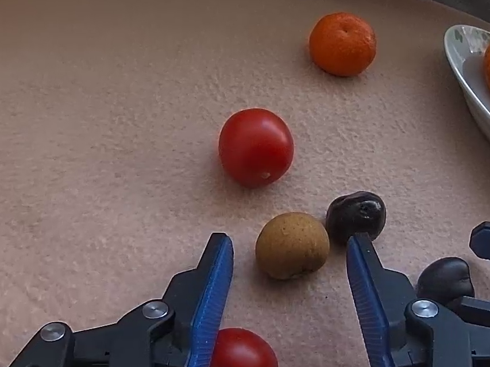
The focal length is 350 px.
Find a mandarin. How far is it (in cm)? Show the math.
Pixel: (342, 44)
Edges: (312, 29), (373, 60)
Size in pixels = √((373 − 312)² + (60 − 29)²) = 68 px
Actual size ≈ 4.0 cm
Distance = focal length × actual size / size in pixels = 350 × 4.0 / 68 = 20.6 cm
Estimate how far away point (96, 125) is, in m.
0.142
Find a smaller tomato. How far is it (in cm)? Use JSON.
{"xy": [240, 364], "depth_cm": 8.4}
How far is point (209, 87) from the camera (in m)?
0.176
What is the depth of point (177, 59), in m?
0.182
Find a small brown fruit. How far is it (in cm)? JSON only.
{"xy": [292, 245], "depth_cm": 11.6}
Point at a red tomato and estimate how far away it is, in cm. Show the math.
Pixel: (255, 146)
Edges: (243, 110), (268, 185)
Size in pixels = √((268 − 243)² + (185 − 110)²) = 79 px
Actual size ≈ 3.2 cm
Distance = focal length × actual size / size in pixels = 350 × 3.2 / 79 = 14.2 cm
